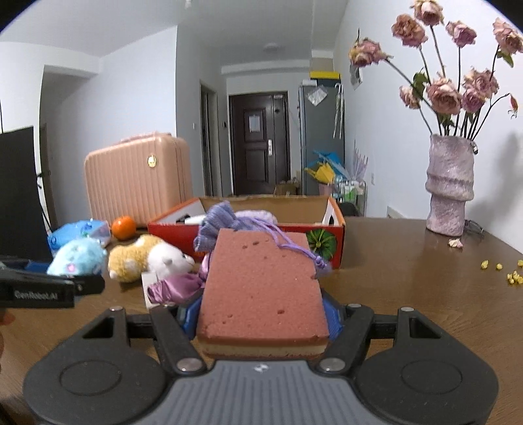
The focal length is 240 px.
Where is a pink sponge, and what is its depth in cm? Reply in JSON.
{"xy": [263, 288], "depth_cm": 12.9}
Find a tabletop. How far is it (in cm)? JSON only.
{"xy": [409, 262], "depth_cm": 36.8}
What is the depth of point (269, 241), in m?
0.166
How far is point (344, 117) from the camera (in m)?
2.667
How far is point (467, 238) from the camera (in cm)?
44.1
